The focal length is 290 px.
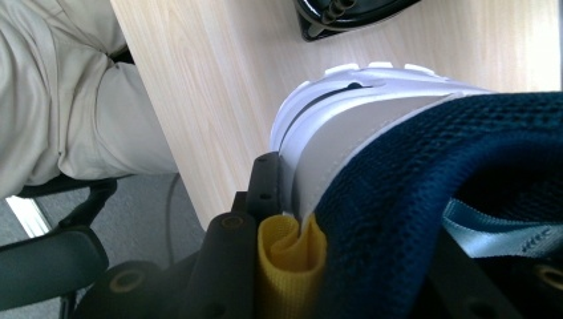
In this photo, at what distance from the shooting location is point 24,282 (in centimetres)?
39.2

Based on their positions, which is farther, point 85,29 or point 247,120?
point 85,29

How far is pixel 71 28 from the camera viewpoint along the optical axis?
466mm

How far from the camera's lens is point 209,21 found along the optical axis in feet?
1.284

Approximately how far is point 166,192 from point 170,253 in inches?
10.82

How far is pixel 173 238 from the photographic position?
1.199m

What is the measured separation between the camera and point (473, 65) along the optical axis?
42.1 centimetres

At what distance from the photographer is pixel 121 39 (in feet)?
1.700

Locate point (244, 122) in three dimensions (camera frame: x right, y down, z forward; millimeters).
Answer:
(-53, -54, 428)

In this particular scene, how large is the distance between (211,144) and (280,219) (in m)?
0.374

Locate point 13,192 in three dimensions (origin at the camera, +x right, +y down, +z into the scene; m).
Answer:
(-0.441, 0.054, 0.473)

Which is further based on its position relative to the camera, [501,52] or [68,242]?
[501,52]

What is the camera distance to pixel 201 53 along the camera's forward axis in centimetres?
40.1

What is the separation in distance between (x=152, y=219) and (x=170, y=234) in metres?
0.096

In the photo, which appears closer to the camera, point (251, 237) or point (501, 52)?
point (251, 237)

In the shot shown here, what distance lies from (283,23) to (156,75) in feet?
0.632

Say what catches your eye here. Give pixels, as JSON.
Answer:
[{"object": "sneaker", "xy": [412, 152]}]

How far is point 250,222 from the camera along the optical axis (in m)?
0.076
